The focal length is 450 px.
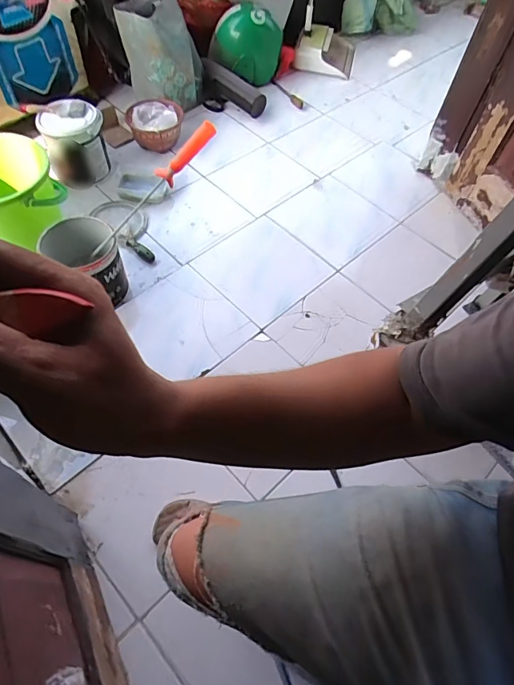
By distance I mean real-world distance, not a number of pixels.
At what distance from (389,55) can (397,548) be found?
227.7cm

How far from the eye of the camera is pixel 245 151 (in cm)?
157.3

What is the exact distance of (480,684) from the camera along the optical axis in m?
0.319

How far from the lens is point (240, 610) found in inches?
15.63

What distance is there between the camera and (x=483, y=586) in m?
0.332

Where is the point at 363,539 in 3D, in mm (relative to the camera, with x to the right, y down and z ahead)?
(88, 165, 372)

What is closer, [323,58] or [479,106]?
[479,106]

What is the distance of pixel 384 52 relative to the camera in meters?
2.033

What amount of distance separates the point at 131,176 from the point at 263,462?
4.633 feet

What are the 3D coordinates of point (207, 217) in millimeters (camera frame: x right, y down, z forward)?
(-152, -386, 1373)

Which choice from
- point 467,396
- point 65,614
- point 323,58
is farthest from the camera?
point 323,58

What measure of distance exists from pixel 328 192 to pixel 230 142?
433 millimetres

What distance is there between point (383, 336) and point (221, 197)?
0.834 m

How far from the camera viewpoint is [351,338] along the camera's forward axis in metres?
1.110

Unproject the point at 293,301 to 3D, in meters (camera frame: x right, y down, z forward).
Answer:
(0.097, -0.110, 1.186)

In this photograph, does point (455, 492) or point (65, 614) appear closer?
point (455, 492)

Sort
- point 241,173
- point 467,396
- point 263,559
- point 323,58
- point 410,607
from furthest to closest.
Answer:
point 323,58, point 241,173, point 263,559, point 410,607, point 467,396

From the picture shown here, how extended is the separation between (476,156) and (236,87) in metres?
0.906

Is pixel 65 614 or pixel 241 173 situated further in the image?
pixel 241 173

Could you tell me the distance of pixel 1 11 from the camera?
142.7cm

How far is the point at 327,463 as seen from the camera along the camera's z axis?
0.310m

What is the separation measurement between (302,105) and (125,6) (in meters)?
0.696

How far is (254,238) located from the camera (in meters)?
1.273
